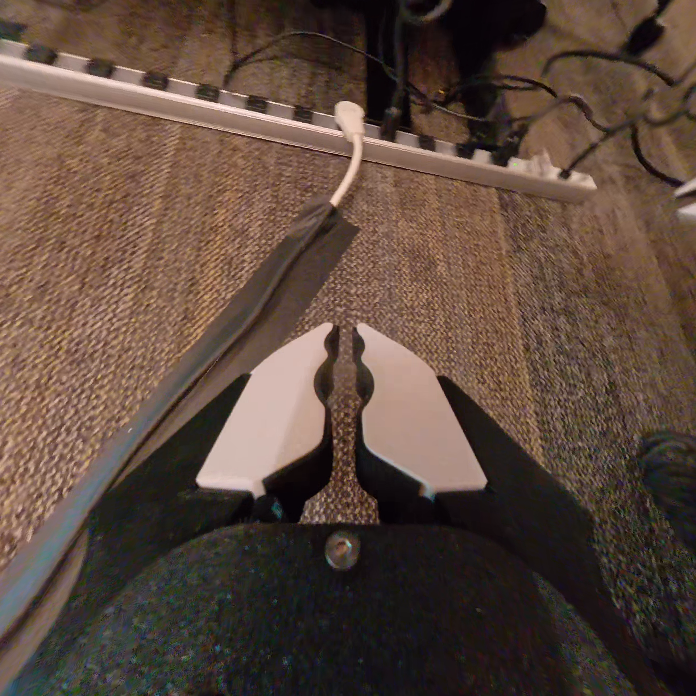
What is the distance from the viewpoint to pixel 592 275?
1.584 ft

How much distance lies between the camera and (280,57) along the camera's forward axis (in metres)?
0.496

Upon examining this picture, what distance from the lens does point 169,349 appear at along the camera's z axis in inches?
12.41

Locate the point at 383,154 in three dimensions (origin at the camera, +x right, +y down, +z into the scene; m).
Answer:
(0.055, -0.298, 0.450)

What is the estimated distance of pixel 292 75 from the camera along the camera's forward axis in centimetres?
49.0

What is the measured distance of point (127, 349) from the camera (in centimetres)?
30.6

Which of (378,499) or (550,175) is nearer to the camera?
(378,499)

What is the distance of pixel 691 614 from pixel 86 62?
3.261 feet

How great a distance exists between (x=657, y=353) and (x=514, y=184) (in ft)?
1.157

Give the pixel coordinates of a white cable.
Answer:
(354, 168)

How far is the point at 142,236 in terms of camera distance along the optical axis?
349 mm

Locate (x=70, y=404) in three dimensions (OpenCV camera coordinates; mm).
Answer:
(-267, 54, 281)

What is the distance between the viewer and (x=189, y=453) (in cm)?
6.8

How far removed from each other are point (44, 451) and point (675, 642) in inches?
26.91

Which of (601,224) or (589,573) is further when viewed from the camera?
(601,224)

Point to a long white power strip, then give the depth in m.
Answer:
(226, 113), 0.398 m

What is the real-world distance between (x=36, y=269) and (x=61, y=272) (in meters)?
0.024

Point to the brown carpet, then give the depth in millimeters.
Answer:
(489, 301), 424 millimeters

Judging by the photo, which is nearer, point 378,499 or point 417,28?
point 378,499

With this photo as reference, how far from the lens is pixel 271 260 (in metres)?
0.372
